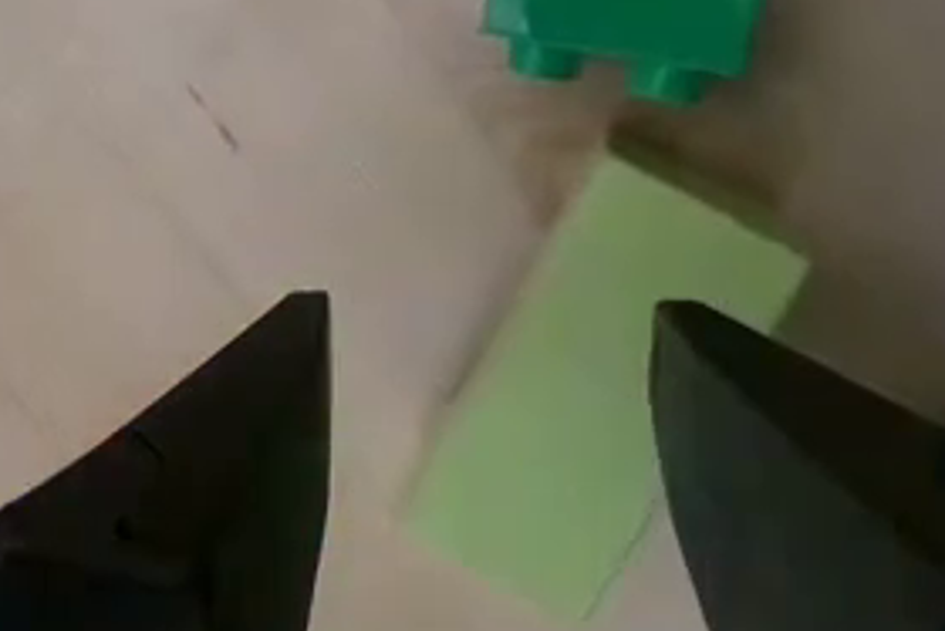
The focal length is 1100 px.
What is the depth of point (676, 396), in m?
0.096
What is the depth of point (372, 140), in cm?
17.3
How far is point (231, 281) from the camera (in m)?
0.181
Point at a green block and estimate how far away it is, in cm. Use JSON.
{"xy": [538, 487], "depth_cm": 15.4}
